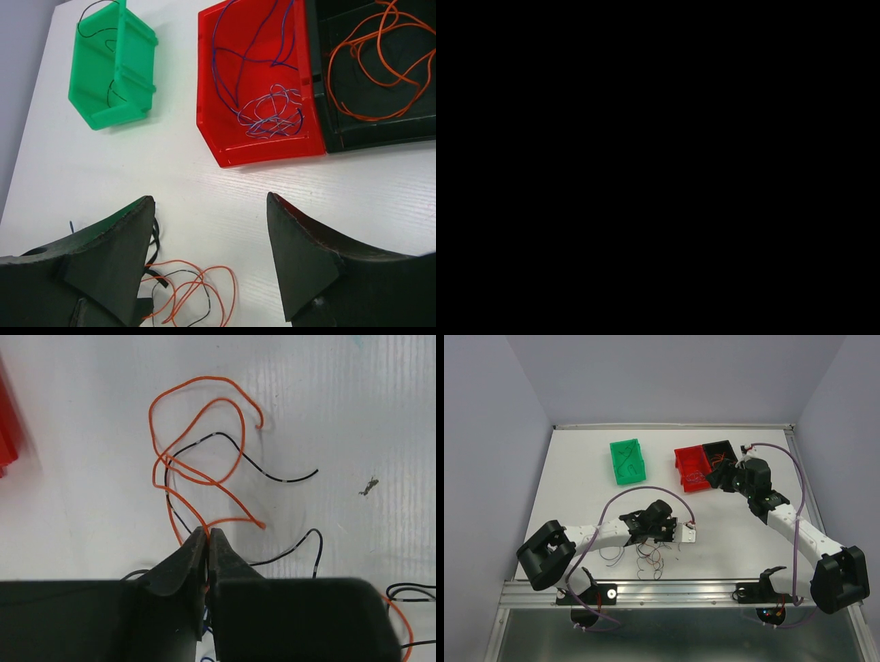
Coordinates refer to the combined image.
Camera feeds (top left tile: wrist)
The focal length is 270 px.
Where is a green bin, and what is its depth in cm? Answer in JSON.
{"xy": [112, 116], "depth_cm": 41.8}
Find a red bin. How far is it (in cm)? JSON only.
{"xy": [259, 153], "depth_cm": 28.6}
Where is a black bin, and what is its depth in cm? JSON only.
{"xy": [381, 136], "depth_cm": 22.8}
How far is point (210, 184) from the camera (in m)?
0.354
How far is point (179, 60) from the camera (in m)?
0.425
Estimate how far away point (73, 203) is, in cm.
50.2
